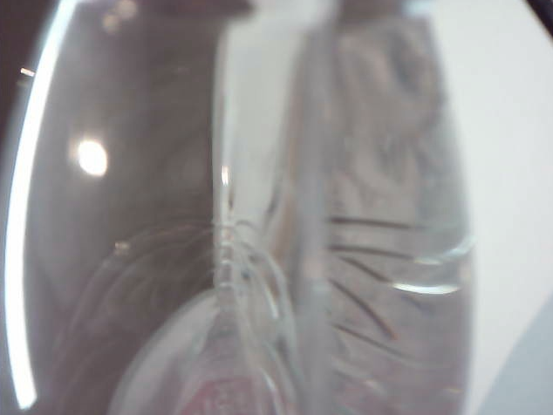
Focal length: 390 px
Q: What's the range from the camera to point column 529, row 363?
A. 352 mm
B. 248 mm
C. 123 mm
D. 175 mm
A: D
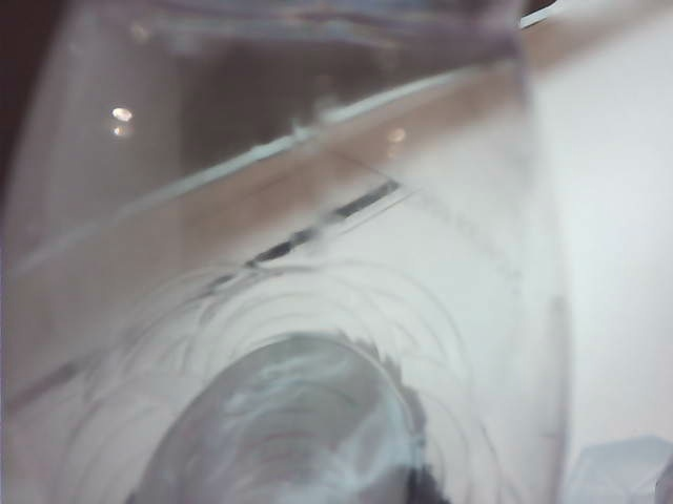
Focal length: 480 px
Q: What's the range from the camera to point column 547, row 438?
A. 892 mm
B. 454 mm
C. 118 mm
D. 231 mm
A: D
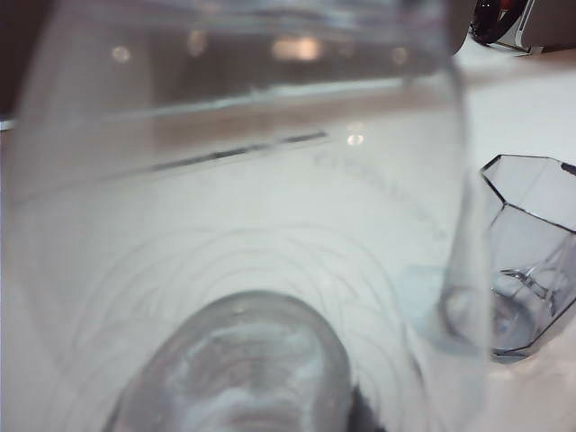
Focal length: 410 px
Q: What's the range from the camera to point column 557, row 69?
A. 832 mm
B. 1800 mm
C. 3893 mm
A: A
